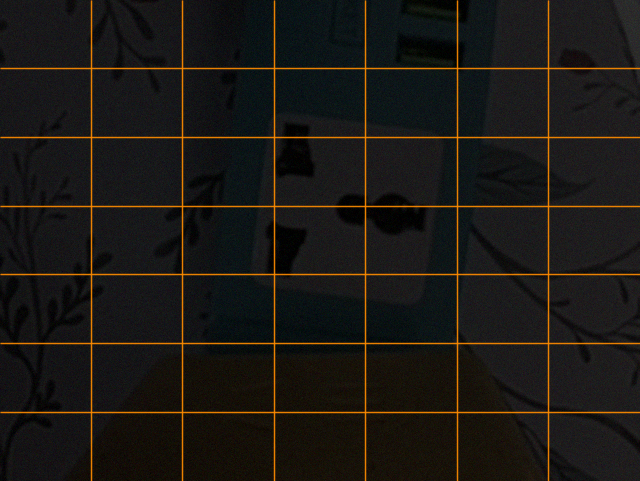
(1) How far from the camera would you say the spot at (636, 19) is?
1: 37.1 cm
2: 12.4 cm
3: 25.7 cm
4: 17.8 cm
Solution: 4
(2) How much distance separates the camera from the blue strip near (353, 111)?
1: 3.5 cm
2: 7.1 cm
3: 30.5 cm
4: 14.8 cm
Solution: 4
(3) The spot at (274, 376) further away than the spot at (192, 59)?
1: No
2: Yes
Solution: 1
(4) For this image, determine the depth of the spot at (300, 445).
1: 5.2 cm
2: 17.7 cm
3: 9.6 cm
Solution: 3
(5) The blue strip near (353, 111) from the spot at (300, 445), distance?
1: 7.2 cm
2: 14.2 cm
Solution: 1
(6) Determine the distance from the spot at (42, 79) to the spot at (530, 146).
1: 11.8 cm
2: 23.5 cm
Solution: 1
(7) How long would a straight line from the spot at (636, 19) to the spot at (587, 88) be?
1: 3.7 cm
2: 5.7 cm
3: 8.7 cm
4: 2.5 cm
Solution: 4
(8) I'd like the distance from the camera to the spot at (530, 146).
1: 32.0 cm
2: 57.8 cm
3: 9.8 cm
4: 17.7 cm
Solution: 4
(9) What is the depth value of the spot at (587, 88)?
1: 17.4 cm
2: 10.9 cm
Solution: 1
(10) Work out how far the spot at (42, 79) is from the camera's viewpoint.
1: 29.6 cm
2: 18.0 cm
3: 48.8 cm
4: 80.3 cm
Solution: 2
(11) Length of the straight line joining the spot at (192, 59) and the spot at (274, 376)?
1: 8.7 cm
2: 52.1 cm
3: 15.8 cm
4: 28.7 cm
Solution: 1
